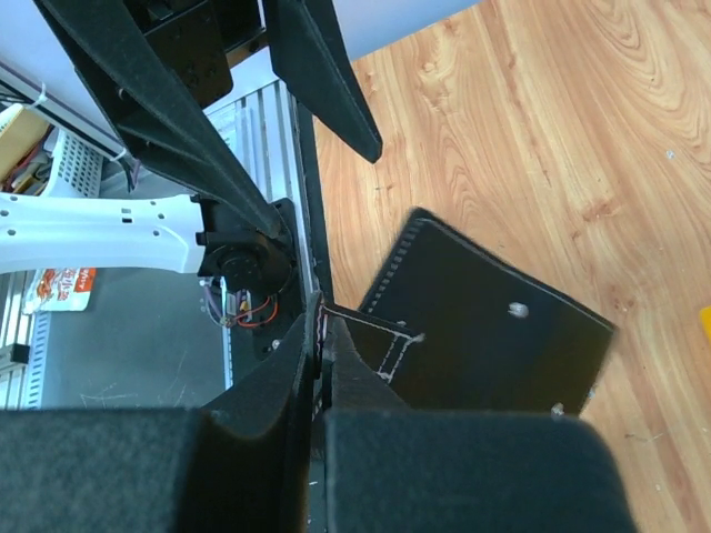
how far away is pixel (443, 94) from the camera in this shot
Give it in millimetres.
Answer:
572 millimetres
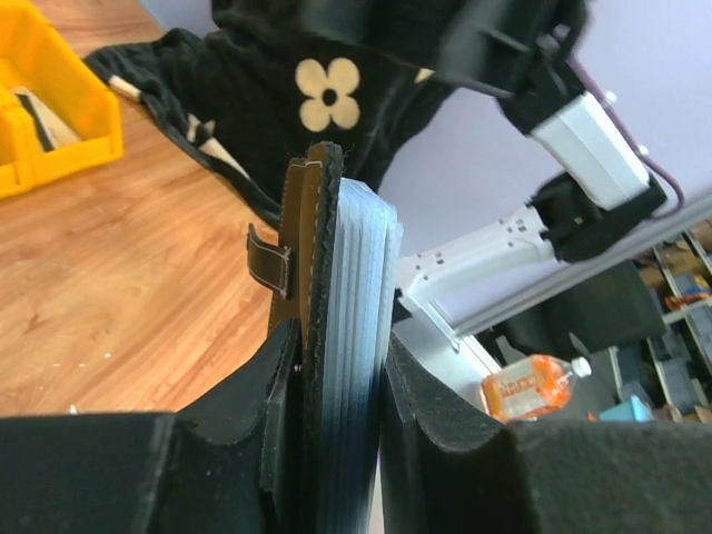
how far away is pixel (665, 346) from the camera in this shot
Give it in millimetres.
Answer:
4776 millimetres
